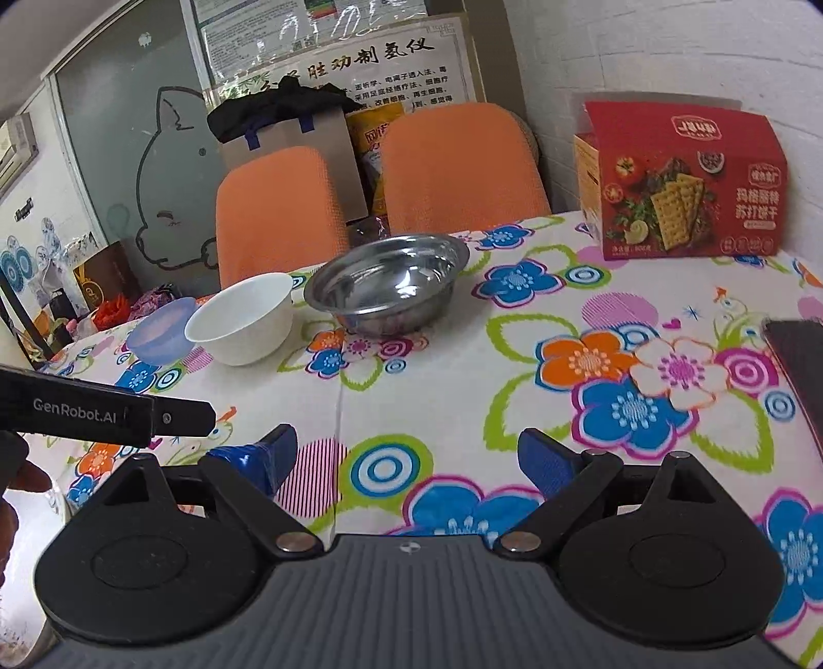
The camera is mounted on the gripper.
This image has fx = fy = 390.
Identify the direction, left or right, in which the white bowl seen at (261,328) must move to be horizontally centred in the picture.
right
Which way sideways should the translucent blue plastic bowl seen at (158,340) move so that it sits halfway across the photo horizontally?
right
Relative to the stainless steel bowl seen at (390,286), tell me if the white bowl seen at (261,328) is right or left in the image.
left
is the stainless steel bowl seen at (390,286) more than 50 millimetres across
Yes.
